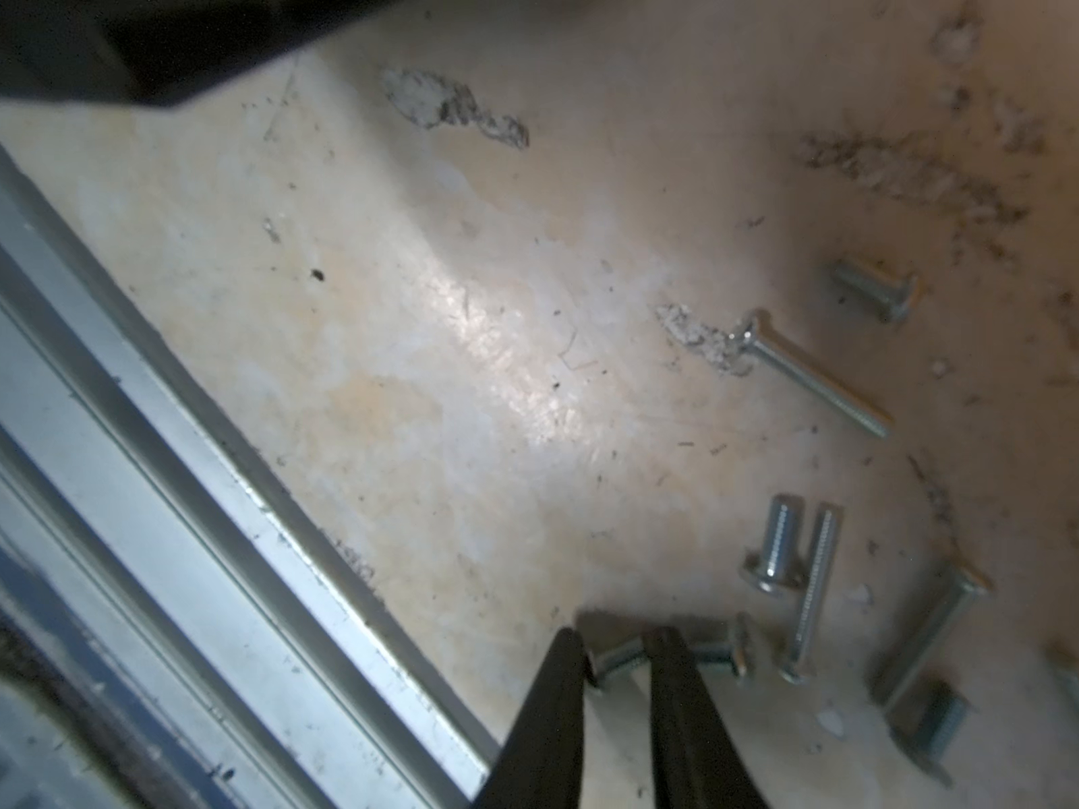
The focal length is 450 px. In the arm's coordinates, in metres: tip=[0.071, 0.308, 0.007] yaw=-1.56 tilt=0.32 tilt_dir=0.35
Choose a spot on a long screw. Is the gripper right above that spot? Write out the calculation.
Long screw: pixel (792, 661)
Going straight down, the gripper lands at: (593, 656)
Error right in the picture ≈ 0.040 m
Error up in the picture ≈ 0.002 m
Picture right, in the arm's axes = (cos(yaw), sin(yaw)) = (cos(-1.56), sin(-1.56)) = (0.011, -1.000)
Picture up, in the arm's axes = (-sin(yaw), cos(yaw)) = (1.000, 0.011)
Move = error right × picture right + error up × picture up = 0.040 × (0.011, -1.000) + 0.002 × (1.000, 0.011) = (0.002, -0.040) m
New position = tip + move = (0.071, 0.308) + (0.002, -0.040) = (0.073, 0.268) m
Distance to move = √(0.002² + (-0.040)²) = 0.040 m
Lined up (within 0.02 m)? 0.040 ≥ 0.02, so no
